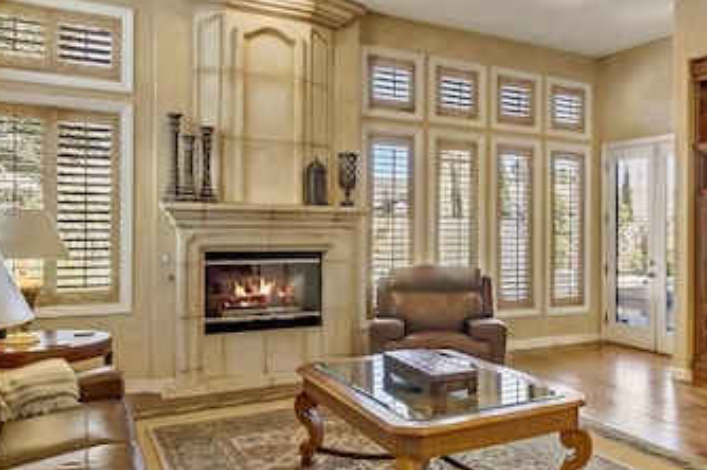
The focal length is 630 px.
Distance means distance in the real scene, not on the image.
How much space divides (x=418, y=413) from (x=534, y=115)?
501 cm

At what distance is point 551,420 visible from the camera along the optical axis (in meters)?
2.67

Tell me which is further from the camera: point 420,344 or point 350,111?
point 350,111

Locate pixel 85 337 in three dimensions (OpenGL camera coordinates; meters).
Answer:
(-1.65, -0.65, -4.28)

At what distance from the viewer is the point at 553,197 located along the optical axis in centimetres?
691

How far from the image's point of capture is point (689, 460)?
3260mm

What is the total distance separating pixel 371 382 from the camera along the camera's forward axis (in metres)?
3.23

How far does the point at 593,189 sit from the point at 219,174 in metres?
4.28

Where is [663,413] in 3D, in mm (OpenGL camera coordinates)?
(2183, -1261, -4125)

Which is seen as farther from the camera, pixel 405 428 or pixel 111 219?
pixel 111 219

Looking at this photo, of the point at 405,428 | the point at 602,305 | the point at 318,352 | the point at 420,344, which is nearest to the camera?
the point at 405,428

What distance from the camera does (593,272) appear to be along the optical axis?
7079 mm

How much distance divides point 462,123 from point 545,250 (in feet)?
5.68

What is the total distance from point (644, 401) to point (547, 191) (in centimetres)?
298

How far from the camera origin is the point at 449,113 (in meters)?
6.46

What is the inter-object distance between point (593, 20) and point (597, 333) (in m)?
3.57

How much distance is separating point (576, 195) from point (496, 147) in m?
1.24

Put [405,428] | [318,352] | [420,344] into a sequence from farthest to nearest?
[318,352]
[420,344]
[405,428]

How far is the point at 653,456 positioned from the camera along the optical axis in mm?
3362

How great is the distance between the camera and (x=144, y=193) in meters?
5.32

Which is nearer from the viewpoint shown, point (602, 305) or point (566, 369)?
point (566, 369)

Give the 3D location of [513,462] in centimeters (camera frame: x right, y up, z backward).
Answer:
(89, -125, -335)

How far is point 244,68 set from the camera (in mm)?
5471
